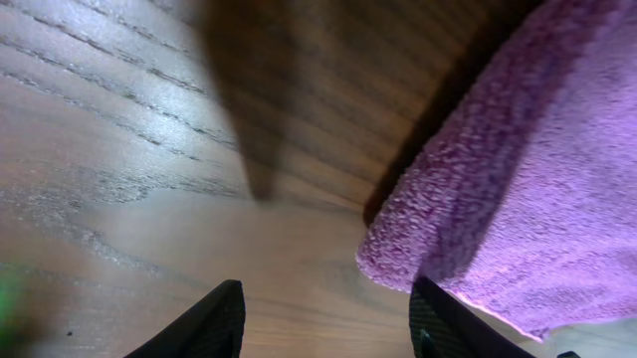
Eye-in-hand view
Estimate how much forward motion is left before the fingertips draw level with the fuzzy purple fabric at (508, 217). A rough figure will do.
around 3 cm
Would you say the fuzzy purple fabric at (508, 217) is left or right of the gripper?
right
